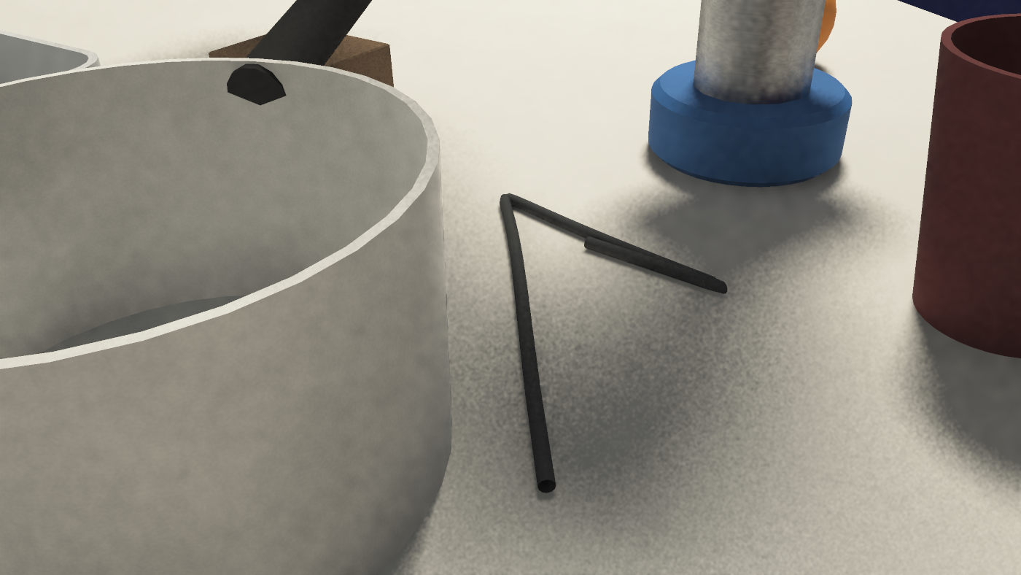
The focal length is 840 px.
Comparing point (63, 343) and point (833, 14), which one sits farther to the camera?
point (833, 14)

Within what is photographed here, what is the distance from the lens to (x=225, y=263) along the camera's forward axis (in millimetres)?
318

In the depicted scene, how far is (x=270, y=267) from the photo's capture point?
318 mm

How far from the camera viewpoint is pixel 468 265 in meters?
0.348

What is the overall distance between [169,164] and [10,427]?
16.7 cm

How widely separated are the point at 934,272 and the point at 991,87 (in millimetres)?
72

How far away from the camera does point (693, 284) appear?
330 millimetres

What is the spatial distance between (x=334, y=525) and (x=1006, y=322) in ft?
0.747

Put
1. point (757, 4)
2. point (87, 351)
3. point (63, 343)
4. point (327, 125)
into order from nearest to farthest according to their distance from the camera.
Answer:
point (87, 351) < point (327, 125) < point (63, 343) < point (757, 4)

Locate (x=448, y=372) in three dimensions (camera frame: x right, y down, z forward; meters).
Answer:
(-0.018, 0.025, 0.244)

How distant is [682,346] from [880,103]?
0.278 m

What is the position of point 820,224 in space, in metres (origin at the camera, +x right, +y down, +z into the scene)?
(0.137, -0.028, 0.371)

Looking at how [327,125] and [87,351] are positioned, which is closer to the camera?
[87,351]

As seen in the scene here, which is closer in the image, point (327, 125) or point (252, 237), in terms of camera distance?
point (327, 125)

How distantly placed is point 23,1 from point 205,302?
589 millimetres

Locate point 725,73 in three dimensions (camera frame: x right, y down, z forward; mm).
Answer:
(101, -101, 397)

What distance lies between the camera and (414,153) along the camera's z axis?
24.3 cm

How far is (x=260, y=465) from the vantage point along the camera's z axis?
0.173 meters

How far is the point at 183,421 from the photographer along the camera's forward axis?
15.8cm

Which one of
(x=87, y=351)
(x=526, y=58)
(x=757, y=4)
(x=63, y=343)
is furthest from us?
(x=526, y=58)

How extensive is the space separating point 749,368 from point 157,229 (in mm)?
216

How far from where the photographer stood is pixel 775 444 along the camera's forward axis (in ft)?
0.839

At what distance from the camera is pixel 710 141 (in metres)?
0.395
